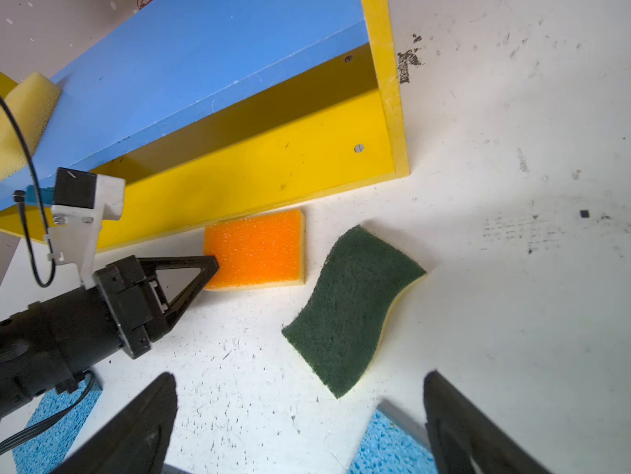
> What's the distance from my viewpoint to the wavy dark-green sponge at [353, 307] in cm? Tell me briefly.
The depth is 21.3 centimeters.
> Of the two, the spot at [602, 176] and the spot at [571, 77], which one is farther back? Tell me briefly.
The spot at [571, 77], by depth.
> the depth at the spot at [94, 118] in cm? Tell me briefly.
Approximately 23.9 centimeters.
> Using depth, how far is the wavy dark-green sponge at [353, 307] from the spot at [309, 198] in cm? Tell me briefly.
Around 12.2 centimeters.
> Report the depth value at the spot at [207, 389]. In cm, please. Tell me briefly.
Around 25.9 centimeters.
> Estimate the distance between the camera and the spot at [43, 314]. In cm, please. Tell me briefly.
About 17.7 centimeters from the camera.
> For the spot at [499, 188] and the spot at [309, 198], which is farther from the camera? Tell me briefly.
The spot at [309, 198] is the more distant one.
